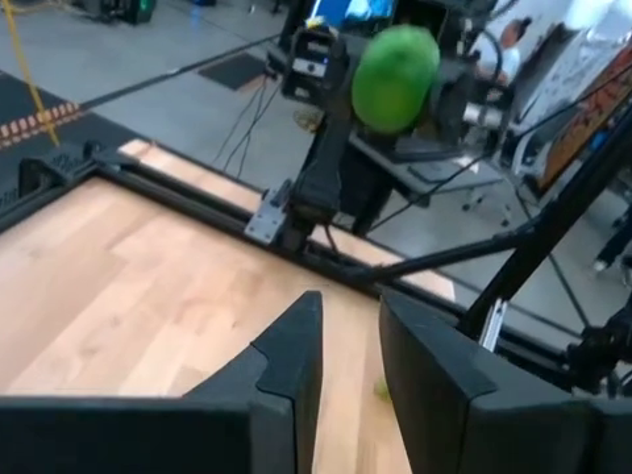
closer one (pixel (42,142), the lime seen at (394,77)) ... The lime seen at (394,77).
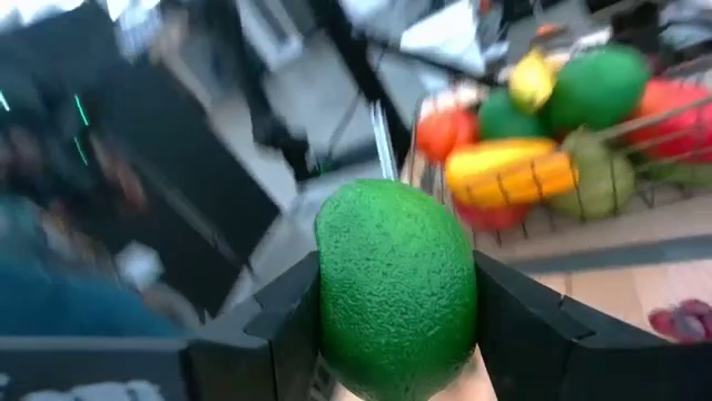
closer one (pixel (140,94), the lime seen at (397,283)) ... The lime seen at (397,283).
